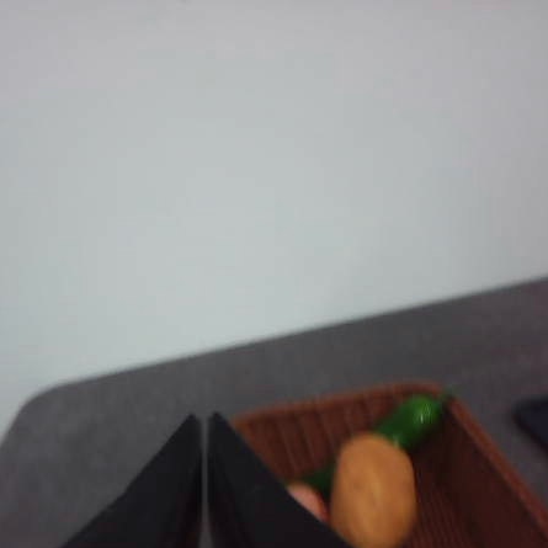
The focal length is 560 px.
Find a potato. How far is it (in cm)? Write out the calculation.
Pixel: (372, 501)
Opposite edges: (331, 495), (415, 495)
Span in the image = 415 − 331 = 84 px
True span ≈ 5.5 cm
Distance = focal length × true span ÷ span in the image = 560 × 5.5 ÷ 84 = 36.7 cm
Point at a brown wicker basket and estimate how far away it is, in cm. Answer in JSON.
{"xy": [484, 532], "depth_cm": 37.8}
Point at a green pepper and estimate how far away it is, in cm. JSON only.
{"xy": [413, 419], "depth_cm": 44.7}
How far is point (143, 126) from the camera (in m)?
0.68
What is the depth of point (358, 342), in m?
0.73
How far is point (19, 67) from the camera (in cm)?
64.4
